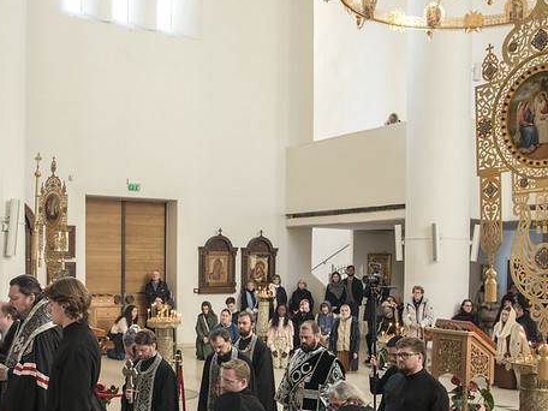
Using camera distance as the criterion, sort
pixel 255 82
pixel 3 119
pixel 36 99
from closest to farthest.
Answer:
pixel 3 119 < pixel 36 99 < pixel 255 82

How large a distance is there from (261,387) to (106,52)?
36.1 feet

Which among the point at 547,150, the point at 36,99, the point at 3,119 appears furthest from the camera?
the point at 36,99

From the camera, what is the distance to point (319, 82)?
22516 mm

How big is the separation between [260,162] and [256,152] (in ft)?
0.96

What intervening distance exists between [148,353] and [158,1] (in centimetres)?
1314

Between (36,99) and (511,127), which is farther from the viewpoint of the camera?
(36,99)

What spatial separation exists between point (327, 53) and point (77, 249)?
434 inches

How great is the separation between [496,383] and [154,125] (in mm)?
9318

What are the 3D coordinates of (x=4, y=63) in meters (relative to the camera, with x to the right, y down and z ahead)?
(-4.16, -2.20, 10.65)

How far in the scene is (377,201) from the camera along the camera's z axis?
1600 cm

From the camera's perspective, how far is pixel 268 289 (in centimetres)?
1695

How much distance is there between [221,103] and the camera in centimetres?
1772

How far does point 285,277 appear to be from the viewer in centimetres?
1839

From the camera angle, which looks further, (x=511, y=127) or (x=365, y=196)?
(x=365, y=196)

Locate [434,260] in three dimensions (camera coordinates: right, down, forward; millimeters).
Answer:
(3123, 1086, 14145)

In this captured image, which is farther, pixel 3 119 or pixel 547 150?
pixel 3 119

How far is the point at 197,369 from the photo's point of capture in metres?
13.1

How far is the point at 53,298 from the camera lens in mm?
4099

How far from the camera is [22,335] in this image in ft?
15.9

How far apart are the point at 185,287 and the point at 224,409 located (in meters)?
11.7

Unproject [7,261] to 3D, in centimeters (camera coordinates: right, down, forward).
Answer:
(-407, 85, 1040)

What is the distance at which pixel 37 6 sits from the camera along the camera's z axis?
15151mm
